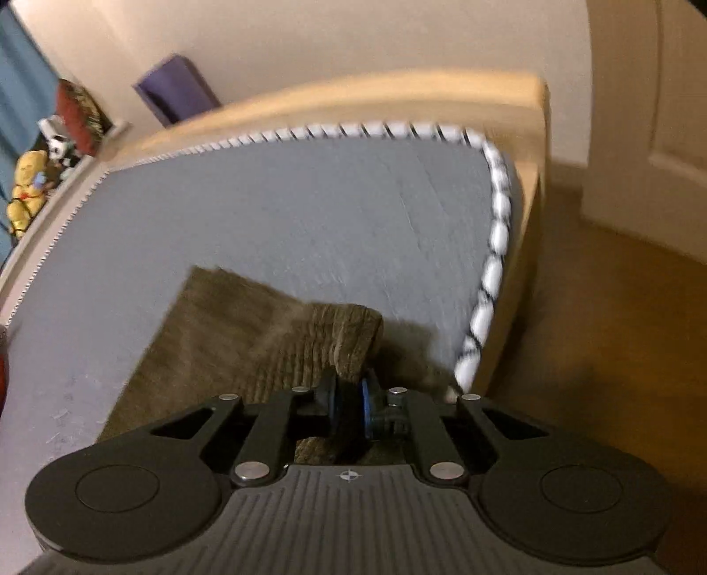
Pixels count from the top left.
camera depth of the spot at pixel (x=117, y=384): 14 inches
the spot at pixel (x=607, y=130) depth from viewpoint: 20 inches
the spot at pixel (x=271, y=187) → the spot at pixel (x=607, y=130) length: 28 inches
the spot at pixel (x=144, y=159) depth from viewpoint: 35 inches
range the spot at pixel (x=612, y=224) to the spot at pixel (x=309, y=67): 37 inches
